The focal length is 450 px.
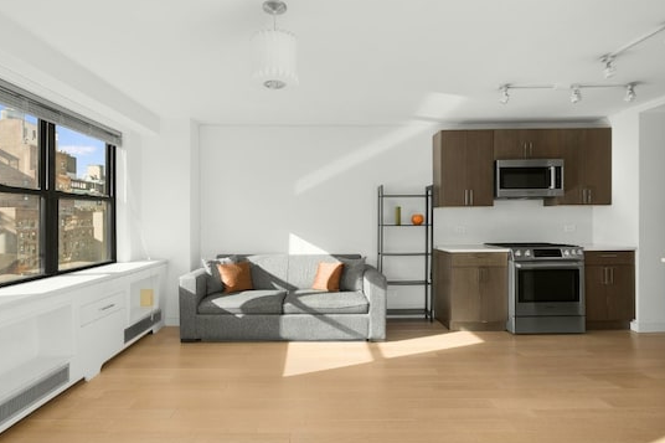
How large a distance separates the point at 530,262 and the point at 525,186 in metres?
0.90

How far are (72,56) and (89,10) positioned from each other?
2.75ft

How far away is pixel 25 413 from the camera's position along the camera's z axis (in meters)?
2.66

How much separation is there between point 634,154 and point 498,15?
3.20m

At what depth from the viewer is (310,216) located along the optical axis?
5474 mm

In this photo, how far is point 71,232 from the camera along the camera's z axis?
161 inches

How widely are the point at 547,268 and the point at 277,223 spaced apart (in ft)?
9.95

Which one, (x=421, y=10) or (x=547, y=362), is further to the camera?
(x=547, y=362)

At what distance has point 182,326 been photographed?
437 centimetres

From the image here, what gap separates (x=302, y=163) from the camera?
5.48 metres

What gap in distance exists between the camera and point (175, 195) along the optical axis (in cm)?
505

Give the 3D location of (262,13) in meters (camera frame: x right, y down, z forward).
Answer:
(-0.40, -1.18, 2.51)

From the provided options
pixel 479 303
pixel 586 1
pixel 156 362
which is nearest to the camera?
pixel 586 1

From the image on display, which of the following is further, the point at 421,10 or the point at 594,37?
the point at 594,37

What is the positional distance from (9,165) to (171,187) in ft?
6.25

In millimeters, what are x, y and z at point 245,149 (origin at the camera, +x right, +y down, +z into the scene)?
(-1071, -879, 5444)

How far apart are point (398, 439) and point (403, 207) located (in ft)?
11.0

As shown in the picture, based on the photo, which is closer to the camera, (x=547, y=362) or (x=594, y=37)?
(x=594, y=37)

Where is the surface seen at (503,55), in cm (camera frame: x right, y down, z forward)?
(122, -119, 325)

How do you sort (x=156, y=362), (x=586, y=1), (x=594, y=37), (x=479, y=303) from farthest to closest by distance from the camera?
(x=479, y=303)
(x=156, y=362)
(x=594, y=37)
(x=586, y=1)

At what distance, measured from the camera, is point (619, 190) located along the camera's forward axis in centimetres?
510

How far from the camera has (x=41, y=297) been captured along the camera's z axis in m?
2.80

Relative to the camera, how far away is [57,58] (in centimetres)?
303
